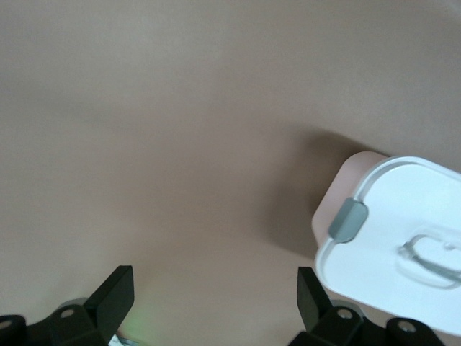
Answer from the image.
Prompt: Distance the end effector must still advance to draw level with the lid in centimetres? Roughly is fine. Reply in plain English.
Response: Along the tool axis, the lid sits beyond the tool tip by 25 cm.

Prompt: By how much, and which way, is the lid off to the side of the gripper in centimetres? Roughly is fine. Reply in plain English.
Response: The arm's lateral step to align the jaws with the lid is 25 cm right.

